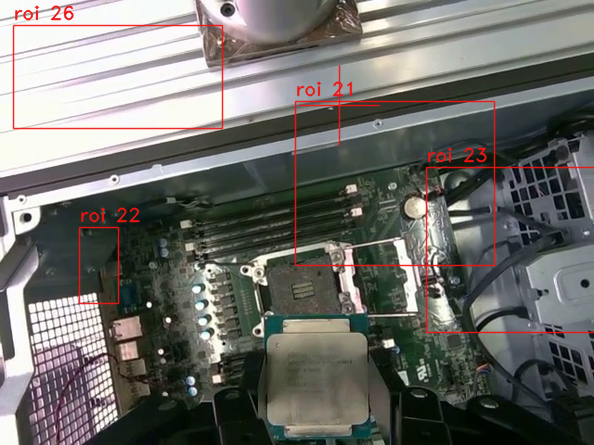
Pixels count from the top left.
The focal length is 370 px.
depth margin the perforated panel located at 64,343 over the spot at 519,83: 60mm
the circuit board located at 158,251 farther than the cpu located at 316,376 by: 177mm
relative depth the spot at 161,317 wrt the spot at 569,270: 84mm
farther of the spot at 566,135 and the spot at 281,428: The spot at 566,135
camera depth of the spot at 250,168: 242mm
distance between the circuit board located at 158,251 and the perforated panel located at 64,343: 107mm
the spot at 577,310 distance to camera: 244mm
